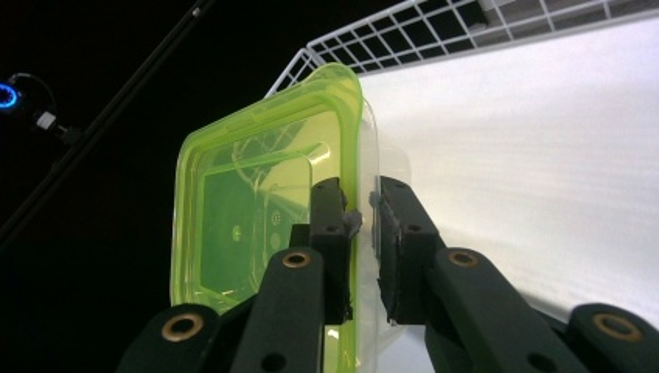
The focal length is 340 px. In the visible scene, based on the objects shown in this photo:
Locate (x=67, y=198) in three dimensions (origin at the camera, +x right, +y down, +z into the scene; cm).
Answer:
(-75.7, 3.5, 97.1)

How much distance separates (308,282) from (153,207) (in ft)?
3.90

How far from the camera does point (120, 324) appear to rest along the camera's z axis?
110.7 cm

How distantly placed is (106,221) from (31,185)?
0.676ft

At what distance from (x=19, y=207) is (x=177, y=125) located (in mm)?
473

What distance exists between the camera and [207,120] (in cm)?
114.5

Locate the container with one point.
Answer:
(251, 226)

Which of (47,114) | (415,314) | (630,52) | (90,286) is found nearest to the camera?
(415,314)

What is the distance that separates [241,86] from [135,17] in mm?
359

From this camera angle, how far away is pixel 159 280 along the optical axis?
1.15 m

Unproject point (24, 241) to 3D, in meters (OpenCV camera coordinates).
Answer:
(-0.847, 0.155, 0.933)

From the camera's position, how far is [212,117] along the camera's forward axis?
1151 millimetres

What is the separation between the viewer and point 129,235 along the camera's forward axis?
108.3 cm

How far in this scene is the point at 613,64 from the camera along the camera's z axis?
0.17 meters

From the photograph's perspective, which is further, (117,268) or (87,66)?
(117,268)

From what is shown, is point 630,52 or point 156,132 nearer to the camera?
point 630,52

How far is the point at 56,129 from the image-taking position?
0.94 m

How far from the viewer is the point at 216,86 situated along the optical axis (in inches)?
44.77
